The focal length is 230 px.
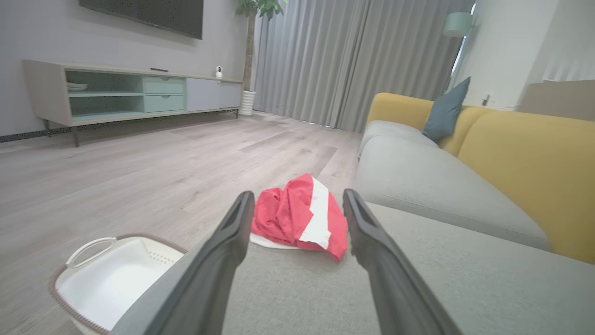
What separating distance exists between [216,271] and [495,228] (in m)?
0.816

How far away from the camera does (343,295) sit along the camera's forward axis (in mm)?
280

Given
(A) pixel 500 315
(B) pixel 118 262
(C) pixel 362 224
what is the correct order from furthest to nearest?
(B) pixel 118 262
(A) pixel 500 315
(C) pixel 362 224

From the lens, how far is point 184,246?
82.4 cm

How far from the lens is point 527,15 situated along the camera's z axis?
5.232ft

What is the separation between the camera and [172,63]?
2.332 meters

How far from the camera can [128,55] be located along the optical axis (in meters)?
1.882

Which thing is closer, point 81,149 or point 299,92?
point 81,149

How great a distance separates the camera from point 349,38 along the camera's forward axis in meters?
3.366

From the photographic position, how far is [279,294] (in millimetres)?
273

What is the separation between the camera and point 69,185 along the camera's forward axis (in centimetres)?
103.3

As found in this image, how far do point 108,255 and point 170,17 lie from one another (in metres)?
2.347

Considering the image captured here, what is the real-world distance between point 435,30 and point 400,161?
320.9cm

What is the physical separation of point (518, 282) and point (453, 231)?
0.468 feet

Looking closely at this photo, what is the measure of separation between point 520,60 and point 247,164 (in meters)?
2.136

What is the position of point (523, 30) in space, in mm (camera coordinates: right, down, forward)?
(1728, -1125, 1621)

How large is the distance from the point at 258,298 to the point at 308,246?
96 millimetres

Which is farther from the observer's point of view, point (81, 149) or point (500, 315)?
point (81, 149)

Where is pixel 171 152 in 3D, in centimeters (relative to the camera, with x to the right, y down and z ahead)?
(-89.8, -17.6, 160.4)

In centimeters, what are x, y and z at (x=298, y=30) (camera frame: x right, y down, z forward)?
(1.8, -233.0, 356.4)

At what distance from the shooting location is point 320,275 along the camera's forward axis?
304mm

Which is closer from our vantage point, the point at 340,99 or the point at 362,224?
the point at 362,224

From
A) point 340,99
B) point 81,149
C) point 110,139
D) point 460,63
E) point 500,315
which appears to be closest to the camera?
point 500,315
